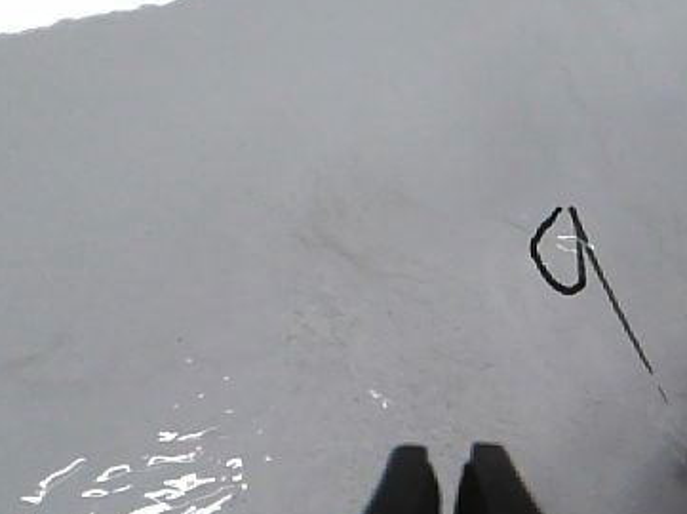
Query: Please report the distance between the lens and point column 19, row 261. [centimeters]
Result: Depth: 26.9 centimeters.
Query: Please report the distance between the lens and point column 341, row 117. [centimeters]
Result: Depth: 33.3 centimeters.
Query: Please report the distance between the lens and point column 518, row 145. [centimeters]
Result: Depth: 36.7 centimeters.
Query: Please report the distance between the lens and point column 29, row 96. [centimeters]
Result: Depth: 28.4 centimeters.
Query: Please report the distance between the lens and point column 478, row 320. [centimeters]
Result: Depth: 33.4 centimeters.
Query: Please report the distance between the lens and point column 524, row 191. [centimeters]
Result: Depth: 36.2 centimeters.
